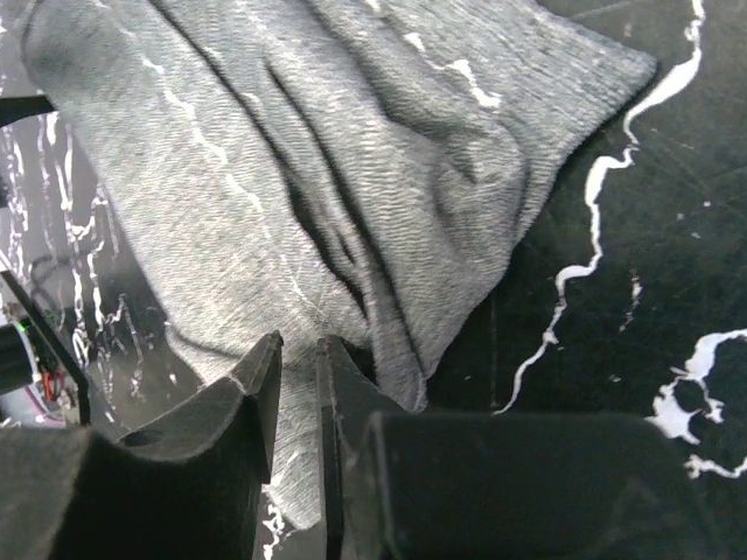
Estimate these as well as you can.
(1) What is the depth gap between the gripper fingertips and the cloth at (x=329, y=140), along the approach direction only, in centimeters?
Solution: 3.3
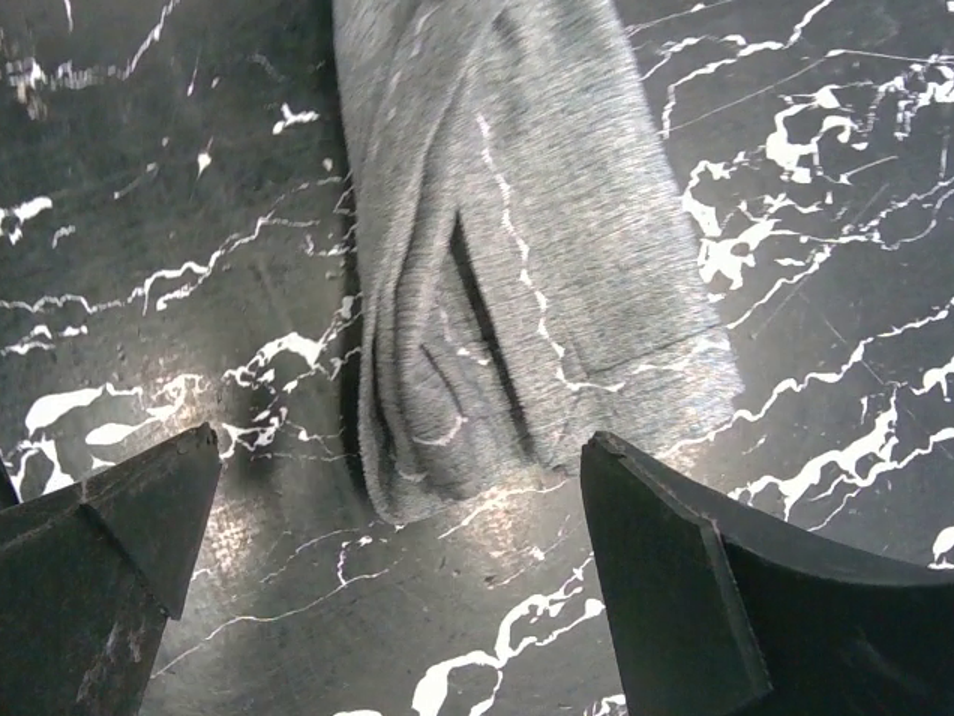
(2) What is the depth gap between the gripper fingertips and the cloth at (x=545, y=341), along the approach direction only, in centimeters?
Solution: 7.1
